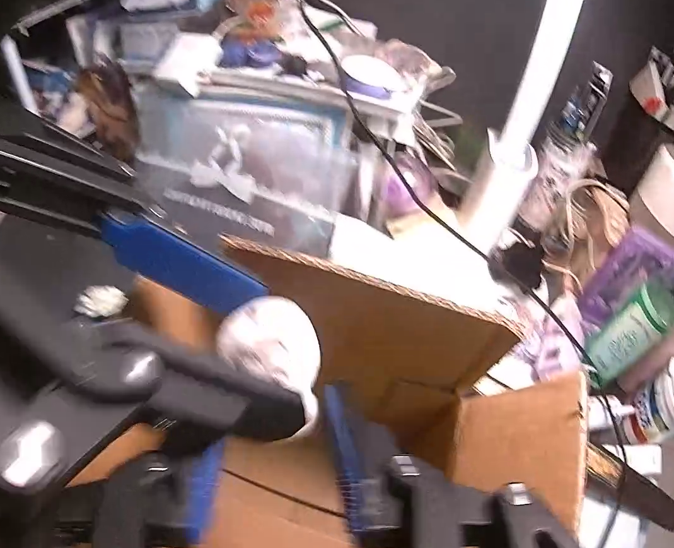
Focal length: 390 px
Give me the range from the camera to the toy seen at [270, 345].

roughly 0.114 m

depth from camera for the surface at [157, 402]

roughly 0.060 m

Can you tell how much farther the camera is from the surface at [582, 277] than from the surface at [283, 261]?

roughly 0.225 m

